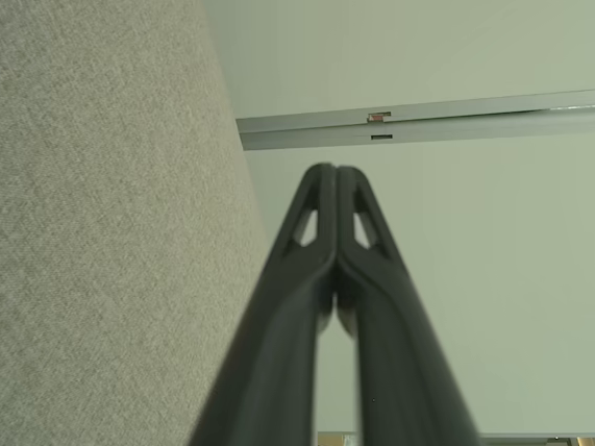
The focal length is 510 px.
In this picture, how far from the camera is the surface at (165, 24)? A rough figure will do.
About 26 cm.

Is the surface at (11, 317) nearer than 27 cm to the camera or not? Yes or no?
Yes.

What's the z-distance of the surface at (576, 194) from the camera? A rough figure will do.
About 72 cm.

